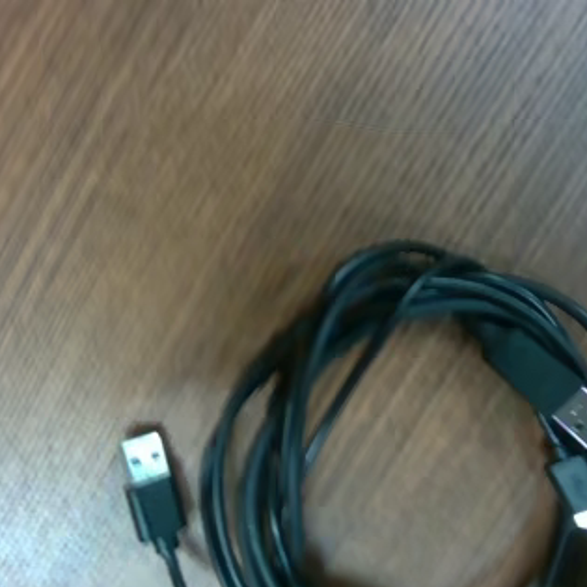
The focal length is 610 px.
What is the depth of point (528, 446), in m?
0.188
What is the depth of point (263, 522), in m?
0.177
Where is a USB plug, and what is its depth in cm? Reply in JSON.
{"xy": [153, 496], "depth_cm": 17.7}
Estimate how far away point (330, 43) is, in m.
0.174
